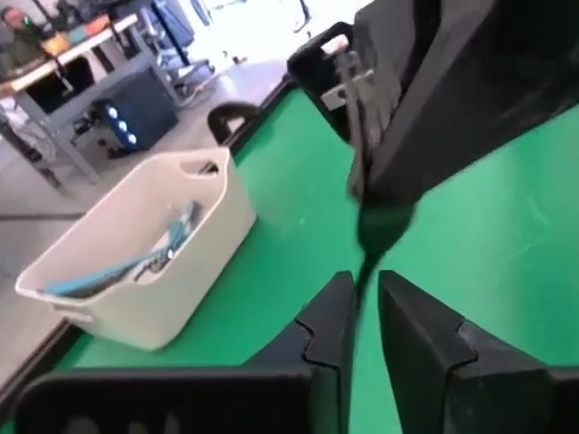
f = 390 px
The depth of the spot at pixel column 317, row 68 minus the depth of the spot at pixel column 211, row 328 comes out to -0.15 m.
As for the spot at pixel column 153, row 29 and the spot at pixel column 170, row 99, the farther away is the spot at pixel column 153, row 29.
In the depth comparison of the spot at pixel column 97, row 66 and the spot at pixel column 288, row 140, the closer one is the spot at pixel column 288, row 140.
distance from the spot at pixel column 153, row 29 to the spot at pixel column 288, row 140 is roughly 4.61 m
